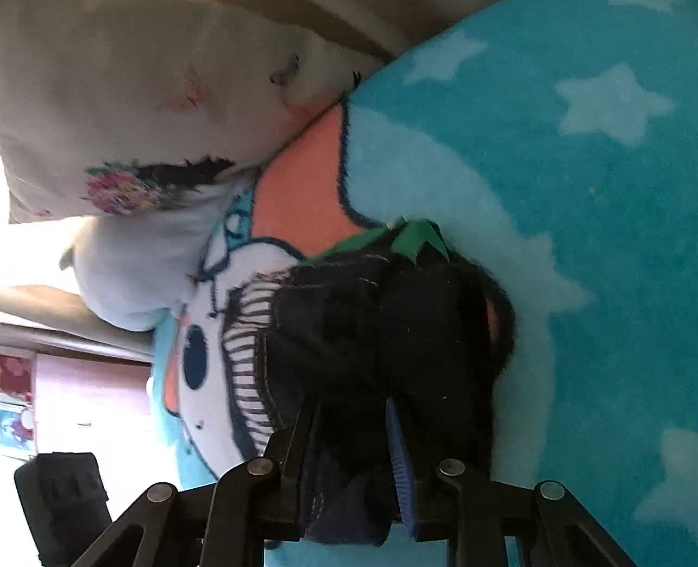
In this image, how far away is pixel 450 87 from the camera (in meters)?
0.18

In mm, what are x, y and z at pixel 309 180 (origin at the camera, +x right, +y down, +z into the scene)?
(-32, -84, 261)

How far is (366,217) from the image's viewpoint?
20.7 cm

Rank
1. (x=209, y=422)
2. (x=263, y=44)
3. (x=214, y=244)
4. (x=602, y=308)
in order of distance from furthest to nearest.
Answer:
(x=214, y=244)
(x=209, y=422)
(x=263, y=44)
(x=602, y=308)

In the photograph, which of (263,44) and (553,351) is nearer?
(553,351)

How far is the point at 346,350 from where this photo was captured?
0.399 feet

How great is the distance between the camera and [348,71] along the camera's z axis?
243 millimetres

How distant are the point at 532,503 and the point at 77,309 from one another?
2.560 feet

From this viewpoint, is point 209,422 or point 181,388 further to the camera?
point 181,388

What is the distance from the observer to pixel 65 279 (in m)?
0.48

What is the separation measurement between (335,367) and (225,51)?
21.7 cm

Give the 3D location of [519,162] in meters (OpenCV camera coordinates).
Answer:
(0.081, -0.060, 0.139)

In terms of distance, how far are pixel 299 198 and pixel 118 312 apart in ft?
1.33

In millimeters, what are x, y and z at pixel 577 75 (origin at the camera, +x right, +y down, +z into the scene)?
(115, -110, 116)

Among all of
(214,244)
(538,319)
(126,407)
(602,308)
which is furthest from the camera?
(126,407)

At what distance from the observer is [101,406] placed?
1.41 meters

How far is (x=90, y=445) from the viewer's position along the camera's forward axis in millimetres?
1280

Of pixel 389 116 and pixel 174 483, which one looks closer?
pixel 389 116

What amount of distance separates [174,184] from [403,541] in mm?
339

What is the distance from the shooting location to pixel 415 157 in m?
0.19

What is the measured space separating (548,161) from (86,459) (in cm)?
35.0

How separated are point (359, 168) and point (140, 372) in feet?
6.47

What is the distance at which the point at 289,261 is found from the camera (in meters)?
0.26
